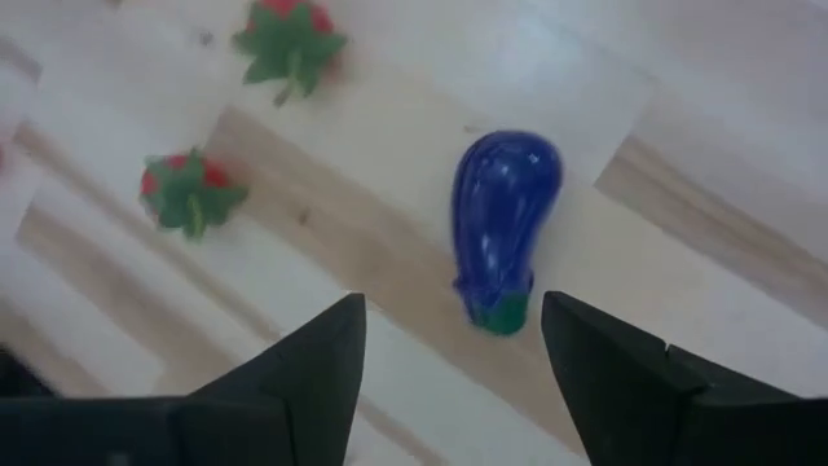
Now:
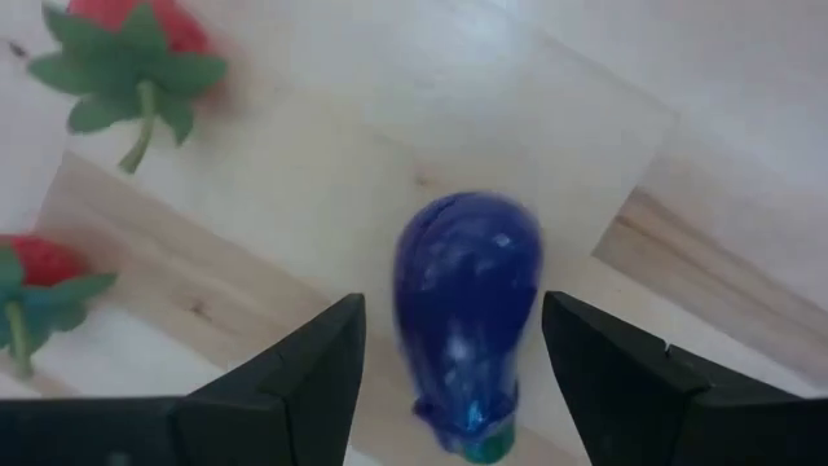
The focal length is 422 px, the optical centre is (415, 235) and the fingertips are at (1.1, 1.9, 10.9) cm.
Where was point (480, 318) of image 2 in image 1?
[509, 218]
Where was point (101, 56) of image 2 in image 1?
[271, 33]
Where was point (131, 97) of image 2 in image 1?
[281, 62]
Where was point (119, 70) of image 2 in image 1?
[279, 42]
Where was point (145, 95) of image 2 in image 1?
[294, 56]
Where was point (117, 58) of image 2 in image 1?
[280, 34]
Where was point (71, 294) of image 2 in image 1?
[225, 196]
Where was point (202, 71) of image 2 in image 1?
[330, 44]
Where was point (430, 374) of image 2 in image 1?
[468, 257]
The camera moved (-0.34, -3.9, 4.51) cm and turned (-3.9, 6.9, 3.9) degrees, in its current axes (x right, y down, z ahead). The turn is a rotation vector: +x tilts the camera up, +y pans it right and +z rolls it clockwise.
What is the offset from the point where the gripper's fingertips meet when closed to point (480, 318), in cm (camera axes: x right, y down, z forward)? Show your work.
In image 1: (509, 218)
Lens distortion: small
With the camera's turn undone = (509, 218) rotated by (3.9, -6.9, -3.9) degrees = (455, 185)
Parallax in y = 185 - 318 = -133 px
Pixels from centre = 185 - 235 = -50 px
Depth = (focal length * move down - pixels from centre * move ahead) / parallax = (422 * (-3.9) - (-50) * 4.51) / (-133) = (-1645.8 - (-225.5)) / (-133) = -1420.3 / (-133) = 10.7 cm
Right of the camera = (x - centre x) * depth / focal length = (480 - 415) * 10.7 / 422 = 1.6 cm
Down from the camera = (y - centre y) * depth / focal length = (318 - 235) * 10.7 / 422 = 2.1 cm
Offset = (right, down, depth) - fingertips = (1.6, 2.1, 10.7) - (1.1, 1.9, 10.9) = (0.5, 0.2, -0.2) cm
Between the fingers? yes
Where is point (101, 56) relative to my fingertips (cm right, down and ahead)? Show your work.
In image 1: (271, 33)
Lens distortion: small
With the camera's turn undone = (271, 33) rotated by (3.9, -6.9, -3.9) degrees = (189, -3)
Parallax in x = 189 - 101 = 88 px
Pixels from centre = 189 - 415 = -226 px
Depth = (focal length * move right - pixels from centre * move ahead) / parallax = (422 * (-0.34) - (-226) * 4.51) / 88 = (-143.48 - (-1019.26)) / 88 = 875.78 / 88 = 10.0 cm
Right of the camera = (x - centre x) * depth / focal length = (101 - 415) * 10.0 / 422 = -7.4 cm
Down from the camera = (y - centre y) * depth / focal length = (56 - 235) * 10.0 / 422 = -4.2 cm
Offset = (right, down, depth) - fingertips = (-7.4, -4.2, 10.0) - (1.1, 1.9, 10.9) = (-8.5, -6.1, -0.9) cm
Between the fingers? no
